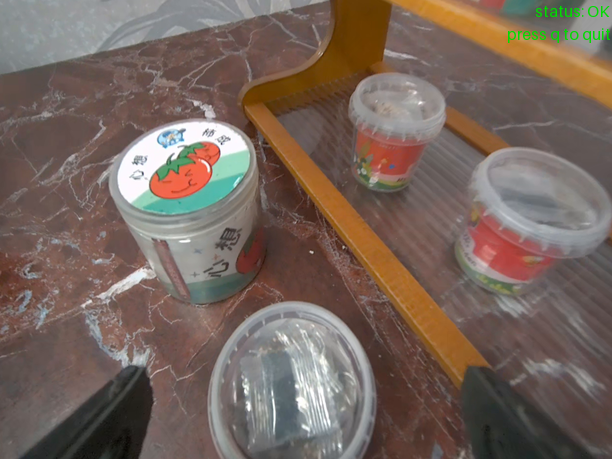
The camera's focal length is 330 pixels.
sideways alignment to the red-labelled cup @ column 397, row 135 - right by 62 millimeters
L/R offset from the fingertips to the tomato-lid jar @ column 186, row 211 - left by 62 millimeters
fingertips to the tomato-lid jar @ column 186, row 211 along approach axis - 84 millimeters
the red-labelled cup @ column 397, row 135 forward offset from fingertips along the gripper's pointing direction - 157 millimeters
